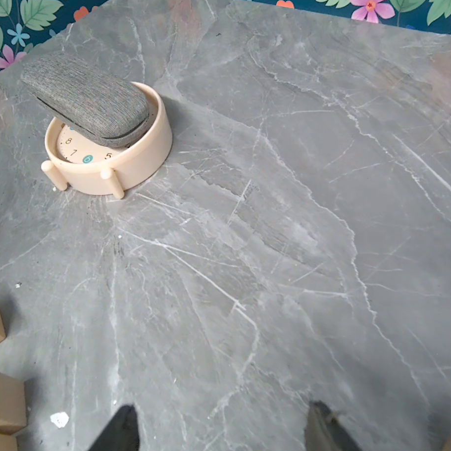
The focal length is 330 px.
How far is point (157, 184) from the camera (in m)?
0.33
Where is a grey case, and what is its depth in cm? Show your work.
Location: (105, 109)
Opposite edges: (71, 126), (100, 69)
Apparent size = √((100 − 71)² + (126 − 69)²) = 64 px
True size ≈ 6.1 cm
Distance from the camera = focal length × true size ÷ apparent size = 330 × 6.1 ÷ 64 = 31.5 cm
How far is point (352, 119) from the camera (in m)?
0.33
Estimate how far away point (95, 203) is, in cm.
32.8
